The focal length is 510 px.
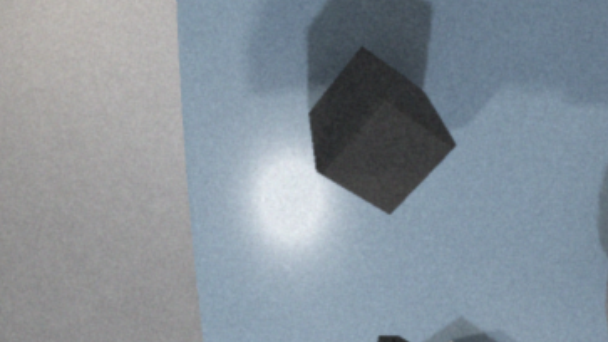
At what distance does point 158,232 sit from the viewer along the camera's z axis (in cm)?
121.6

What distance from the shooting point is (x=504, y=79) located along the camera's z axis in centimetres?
15.9

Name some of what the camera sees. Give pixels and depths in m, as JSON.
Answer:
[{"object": "block", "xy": [377, 133], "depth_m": 0.126}]

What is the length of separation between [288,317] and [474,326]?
9.1 centimetres

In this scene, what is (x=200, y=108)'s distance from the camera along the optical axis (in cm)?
16.0

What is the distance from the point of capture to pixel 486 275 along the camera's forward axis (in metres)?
0.210

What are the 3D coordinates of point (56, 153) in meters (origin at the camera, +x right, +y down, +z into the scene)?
(-0.572, -0.044, 1.076)

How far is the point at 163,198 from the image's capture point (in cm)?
116.1

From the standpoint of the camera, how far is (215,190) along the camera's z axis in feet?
0.584

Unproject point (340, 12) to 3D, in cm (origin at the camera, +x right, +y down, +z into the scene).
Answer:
(1.1, -4.7, 14.5)

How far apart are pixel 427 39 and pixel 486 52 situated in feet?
0.068

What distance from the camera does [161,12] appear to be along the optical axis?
36.31 inches

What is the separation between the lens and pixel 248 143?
0.168 m

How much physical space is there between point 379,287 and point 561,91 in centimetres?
10.8
